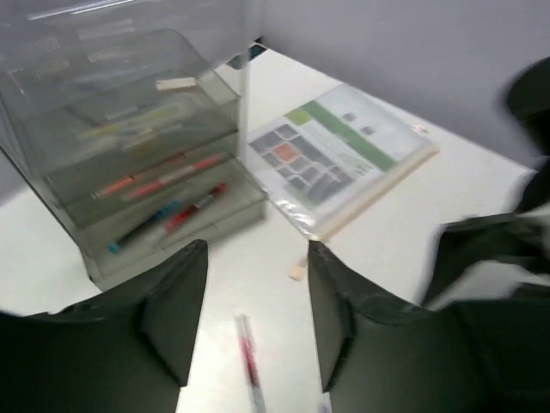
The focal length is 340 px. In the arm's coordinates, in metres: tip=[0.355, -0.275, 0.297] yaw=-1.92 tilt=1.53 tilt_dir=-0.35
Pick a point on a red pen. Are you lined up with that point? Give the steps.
Red pen: pixel (249, 361)
Spot straight below the gripper: (244, 376)
Gap right in the image ~ 0.006 m
Gap up in the image ~ 0.016 m
Image right, in the arm's axes = (cos(yaw), sin(yaw)) = (cos(-1.92), sin(-1.92)) = (-0.342, -0.940)
Image up, in the arm's axes = (-sin(yaw), cos(yaw)) = (0.940, -0.342)
Move = gap right * image right + gap up * image up = 0.006 * (-0.342, -0.940) + 0.016 * (0.940, -0.342) = (0.013, -0.011) m
Goal = tip + move = (0.355, -0.275) + (0.013, -0.011) = (0.368, -0.286) m
Length of the move = sqrt(0.013**2 + (-0.011)**2) = 0.017 m
Lined up (within 0.02 m)? 0.017 < 0.02, so yes
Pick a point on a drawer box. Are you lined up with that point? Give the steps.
Drawer box: pixel (129, 155)
Spot straight below the gripper: (244, 376)
Gap right in the image ~ -0.142 m
Gap up in the image ~ 0.198 m
Image right, in the arm's axes = (cos(yaw), sin(yaw)) = (cos(-1.92), sin(-1.92)) = (-0.342, -0.940)
Image up, in the arm's axes = (-sin(yaw), cos(yaw)) = (0.940, -0.342)
Move = gap right * image right + gap up * image up = -0.142 * (-0.342, -0.940) + 0.198 * (0.940, -0.342) = (0.235, 0.066) m
Goal = tip + move = (0.355, -0.275) + (0.235, 0.066) = (0.590, -0.209) m
Length of the move = sqrt(0.235**2 + 0.066**2) = 0.244 m
Lined up (within 0.02 m)? 0.244 >= 0.02, so no
